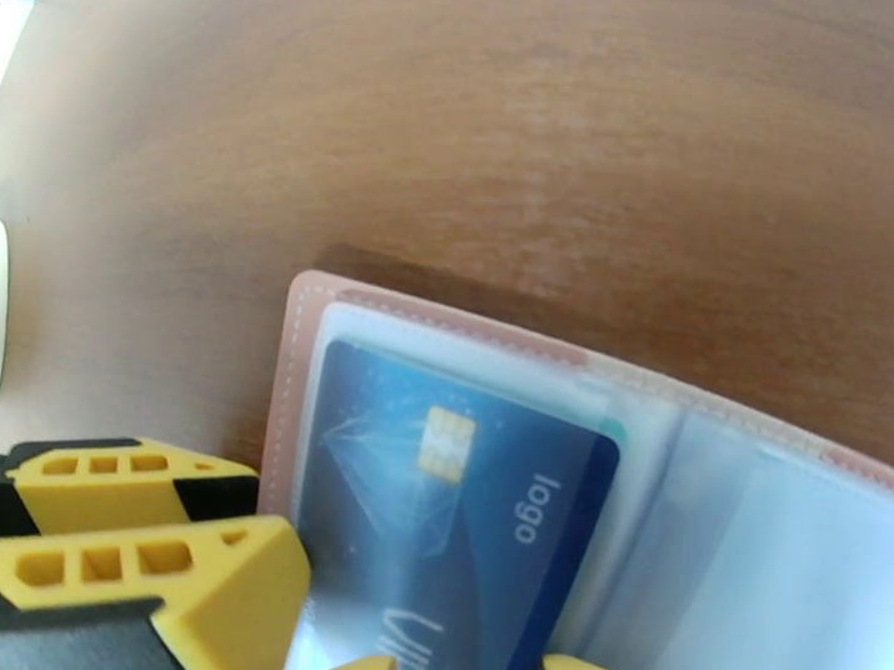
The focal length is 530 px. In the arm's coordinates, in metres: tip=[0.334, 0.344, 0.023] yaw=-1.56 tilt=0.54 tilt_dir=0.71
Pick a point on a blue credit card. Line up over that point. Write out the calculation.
Blue credit card: at (452, 498)
Going straight down, the gripper lands at: (495, 662)
Error right in the picture ≈ -0.006 m
Error up in the picture ≈ 0.033 m
Picture right, in the arm's axes = (cos(yaw), sin(yaw)) = (cos(-1.56), sin(-1.56)) = (0.011, -1.000)
Picture up, in the arm's axes = (-sin(yaw), cos(yaw)) = (1.000, 0.011)
Move = error right × picture right + error up × picture up = -0.006 × (0.011, -1.000) + 0.033 × (1.000, 0.011) = (0.033, 0.006) m
Target = tip + move = (0.334, 0.344) + (0.033, 0.006) = (0.367, 0.350) m
Length of the move = √(0.033² + 0.006²) = 0.034 m
Lined up already (within 0.02 m)? 0.034 ≥ 0.02, so no
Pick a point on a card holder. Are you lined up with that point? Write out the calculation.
Card holder: at (774, 576)
Going straight down, the gripper lands at: (495, 662)
Error right in the picture ≈ 0.049 m
Error up in the picture ≈ 0.018 m
Picture right, in the arm's axes = (cos(yaw), sin(yaw)) = (cos(-1.56), sin(-1.56)) = (0.011, -1.000)
Picture up, in the arm's axes = (-sin(yaw), cos(yaw)) = (1.000, 0.011)
Move = error right × picture right + error up × picture up = 0.049 × (0.011, -1.000) + 0.018 × (1.000, 0.011) = (0.019, -0.049) m
Target = tip + move = (0.334, 0.344) + (0.019, -0.049) = (0.353, 0.295) m
Length of the move = √(0.019² + (-0.049)²) = 0.053 m
Lined up (within 0.02 m)? 0.053 ≥ 0.02, so no
